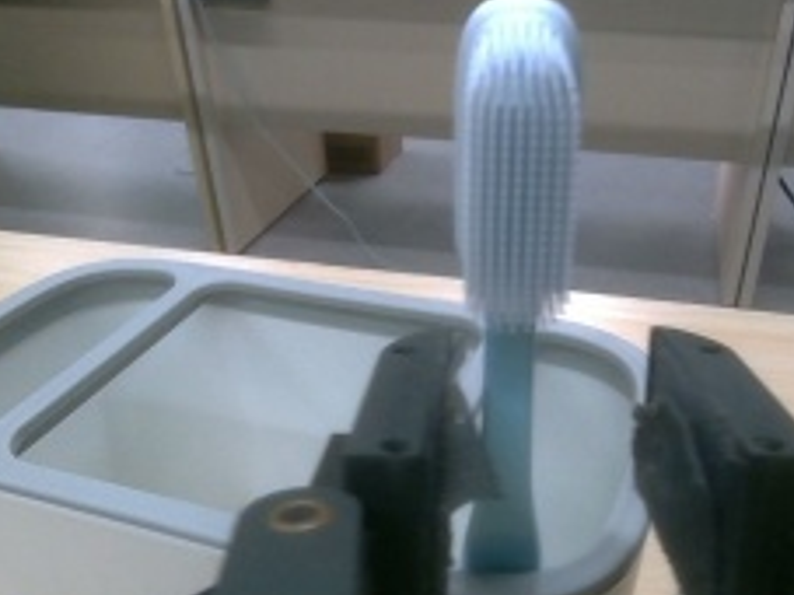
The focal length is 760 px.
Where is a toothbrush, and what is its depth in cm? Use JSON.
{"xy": [515, 57], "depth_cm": 8.3}
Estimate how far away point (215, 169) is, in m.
1.688
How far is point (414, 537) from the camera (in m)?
0.074
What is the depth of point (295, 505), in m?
0.070
